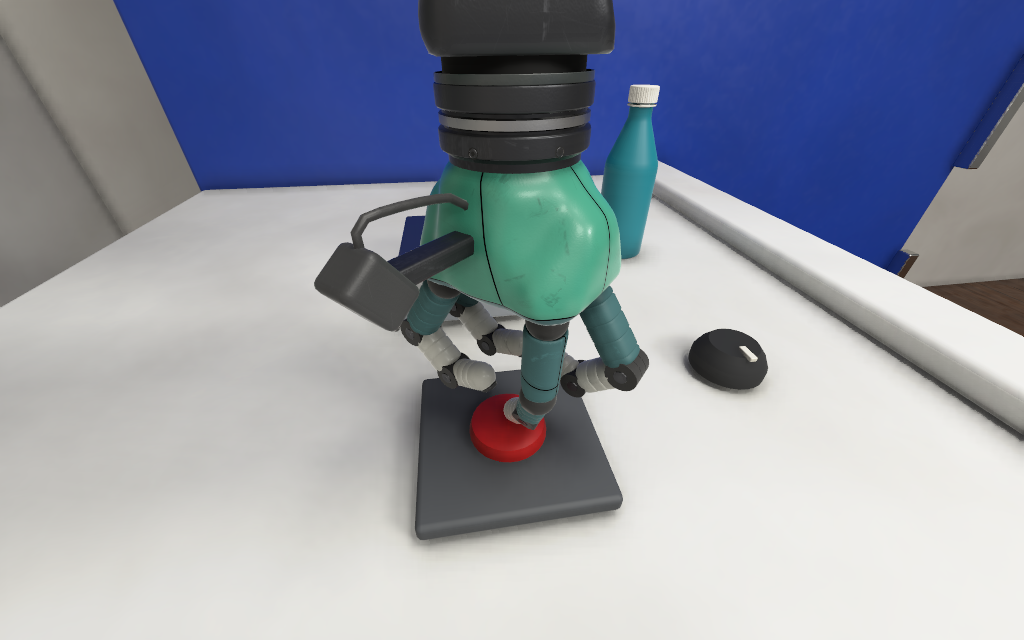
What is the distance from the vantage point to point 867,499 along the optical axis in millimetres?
237

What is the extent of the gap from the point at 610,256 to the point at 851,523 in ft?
0.753

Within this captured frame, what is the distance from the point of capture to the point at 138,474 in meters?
0.249

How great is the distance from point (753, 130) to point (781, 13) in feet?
0.694

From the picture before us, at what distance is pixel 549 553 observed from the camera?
0.210 m

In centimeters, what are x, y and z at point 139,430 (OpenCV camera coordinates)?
(-27.3, 8.1, 27.8)

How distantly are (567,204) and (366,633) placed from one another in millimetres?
216

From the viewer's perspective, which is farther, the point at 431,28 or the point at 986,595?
the point at 986,595

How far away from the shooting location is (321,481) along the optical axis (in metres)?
0.245

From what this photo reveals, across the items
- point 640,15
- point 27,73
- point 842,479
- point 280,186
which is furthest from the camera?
point 27,73

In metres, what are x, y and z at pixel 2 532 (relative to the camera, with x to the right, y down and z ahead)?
(-0.294, 0.123, 0.218)

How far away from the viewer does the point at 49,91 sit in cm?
109.3

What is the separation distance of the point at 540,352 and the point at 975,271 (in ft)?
10.713

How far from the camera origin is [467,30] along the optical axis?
0.345 feet

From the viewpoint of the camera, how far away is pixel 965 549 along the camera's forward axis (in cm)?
21.3

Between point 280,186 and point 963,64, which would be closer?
point 280,186

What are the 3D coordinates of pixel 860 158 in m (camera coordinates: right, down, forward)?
(0.881, -0.408, 0.956)

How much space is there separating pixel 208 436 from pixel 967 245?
10.453 feet

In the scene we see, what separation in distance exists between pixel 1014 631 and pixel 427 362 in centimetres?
37.3

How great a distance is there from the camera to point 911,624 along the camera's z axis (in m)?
0.185

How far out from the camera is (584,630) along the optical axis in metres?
0.182

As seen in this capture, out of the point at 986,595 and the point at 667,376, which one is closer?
the point at 986,595

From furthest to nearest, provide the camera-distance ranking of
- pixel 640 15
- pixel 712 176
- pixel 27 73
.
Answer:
pixel 27 73, pixel 712 176, pixel 640 15
